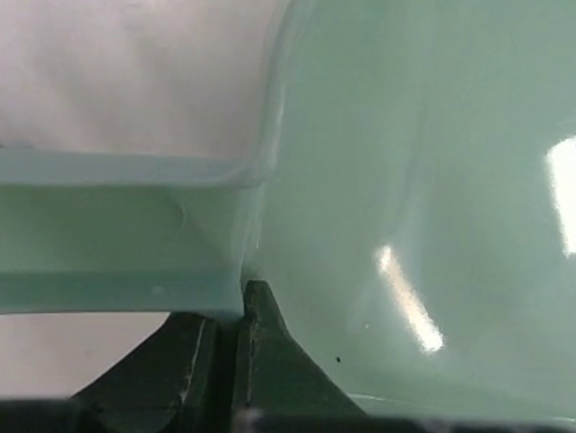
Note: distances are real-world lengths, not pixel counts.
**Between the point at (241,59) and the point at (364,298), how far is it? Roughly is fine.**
9 cm.

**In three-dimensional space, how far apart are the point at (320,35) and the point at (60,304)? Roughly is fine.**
9 cm.

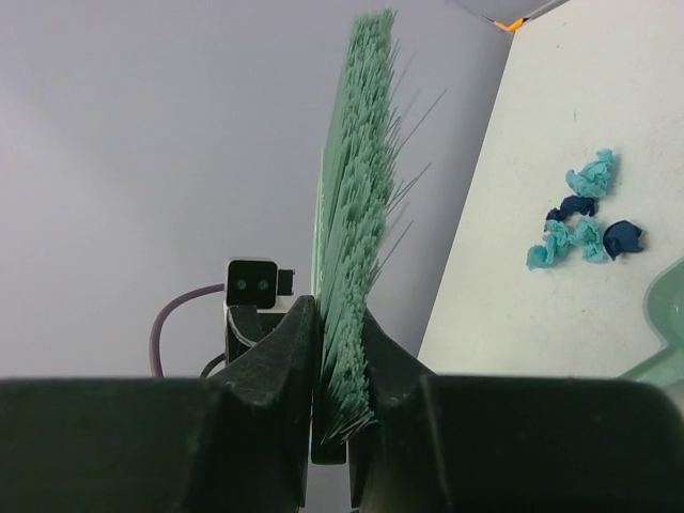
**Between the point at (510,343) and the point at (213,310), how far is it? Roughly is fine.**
45 cm.

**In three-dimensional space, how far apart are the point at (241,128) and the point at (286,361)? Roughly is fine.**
63 cm.

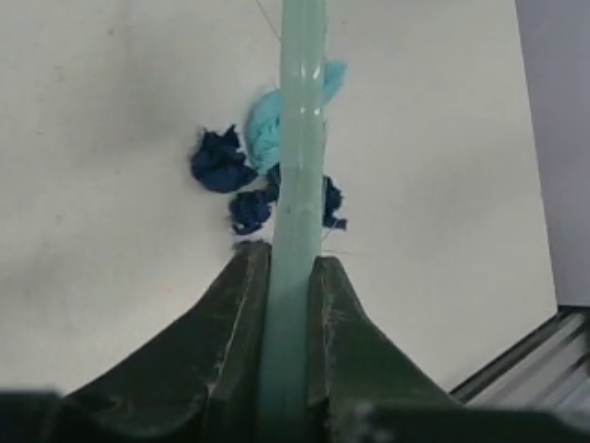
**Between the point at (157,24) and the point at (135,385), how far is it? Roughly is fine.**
32 cm.

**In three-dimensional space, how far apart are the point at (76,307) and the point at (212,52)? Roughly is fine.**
15 cm.

